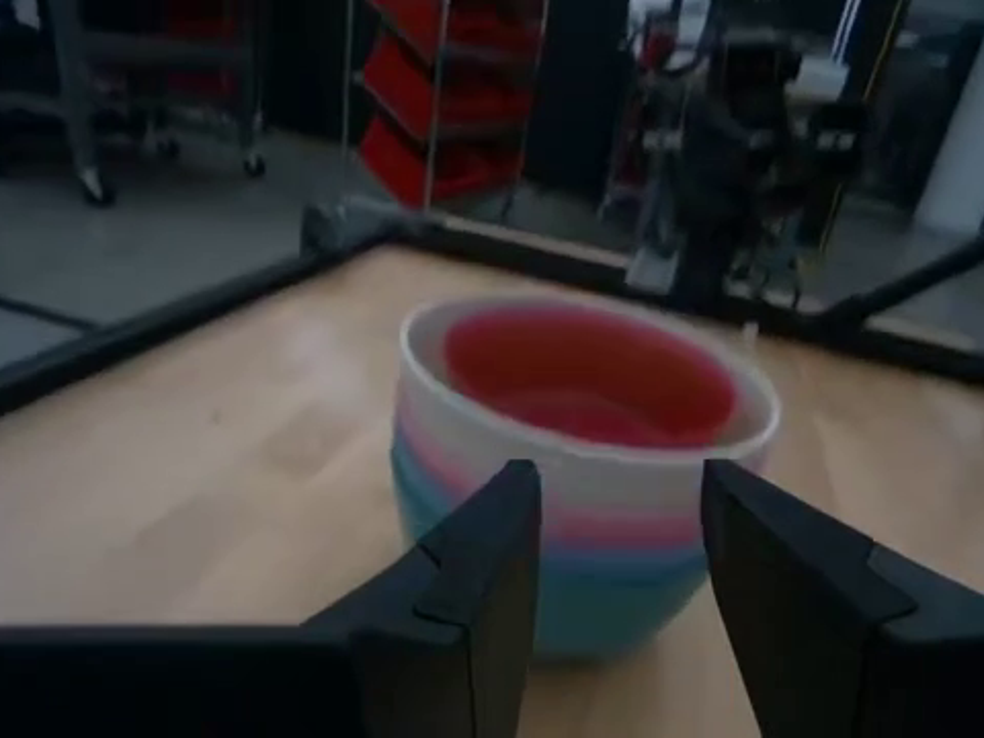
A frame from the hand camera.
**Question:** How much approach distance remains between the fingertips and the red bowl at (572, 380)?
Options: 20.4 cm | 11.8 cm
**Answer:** 20.4 cm

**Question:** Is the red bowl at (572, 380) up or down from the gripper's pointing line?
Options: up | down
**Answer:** down

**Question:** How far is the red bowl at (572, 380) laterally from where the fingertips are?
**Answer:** left: 0.8 cm

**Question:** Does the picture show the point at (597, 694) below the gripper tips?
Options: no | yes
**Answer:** yes

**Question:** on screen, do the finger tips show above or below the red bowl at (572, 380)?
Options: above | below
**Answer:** below

